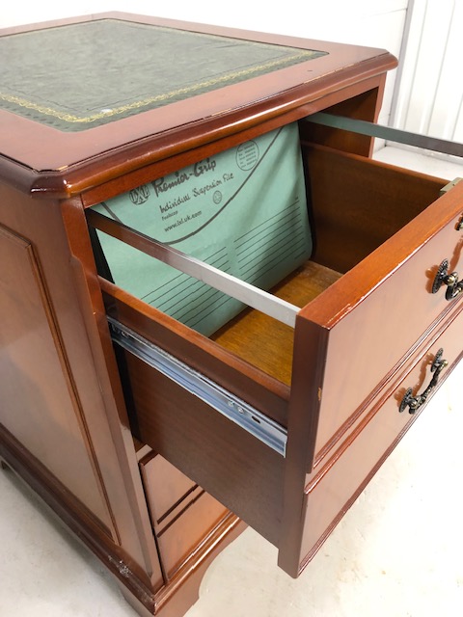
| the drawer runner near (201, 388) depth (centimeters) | 95.9 |
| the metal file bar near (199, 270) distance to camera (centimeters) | 90.0 |
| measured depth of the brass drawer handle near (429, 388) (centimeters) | 117.6 |
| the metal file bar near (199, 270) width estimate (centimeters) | 1.9 |
